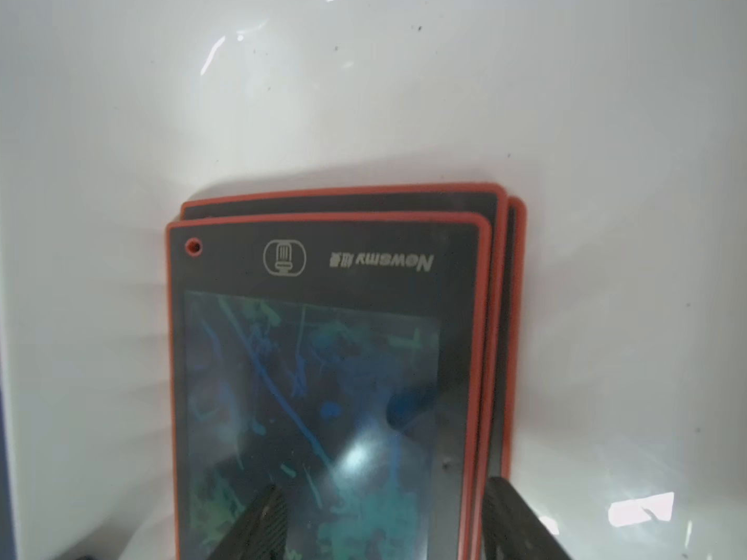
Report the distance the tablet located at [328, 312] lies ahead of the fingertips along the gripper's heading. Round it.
4 cm

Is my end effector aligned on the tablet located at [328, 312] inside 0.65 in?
no

